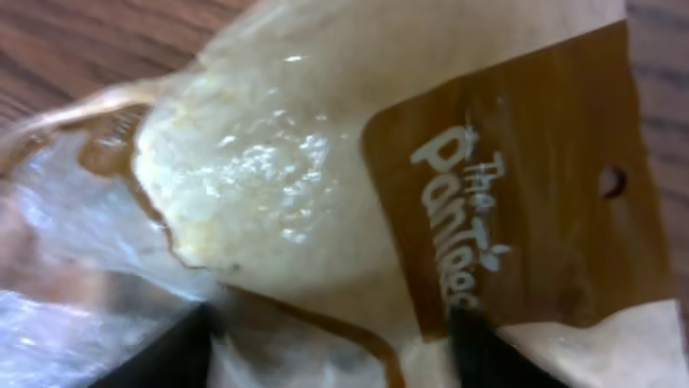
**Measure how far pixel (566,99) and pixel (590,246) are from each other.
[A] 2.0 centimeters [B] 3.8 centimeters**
B

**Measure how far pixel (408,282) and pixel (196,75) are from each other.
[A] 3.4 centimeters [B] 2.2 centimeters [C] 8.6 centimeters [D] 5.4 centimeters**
C

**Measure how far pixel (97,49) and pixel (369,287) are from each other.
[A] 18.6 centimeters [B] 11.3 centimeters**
B

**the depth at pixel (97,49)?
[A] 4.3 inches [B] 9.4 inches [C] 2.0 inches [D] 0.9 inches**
A

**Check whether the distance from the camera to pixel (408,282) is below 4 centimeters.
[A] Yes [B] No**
B

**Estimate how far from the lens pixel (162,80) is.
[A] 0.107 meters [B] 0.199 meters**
A

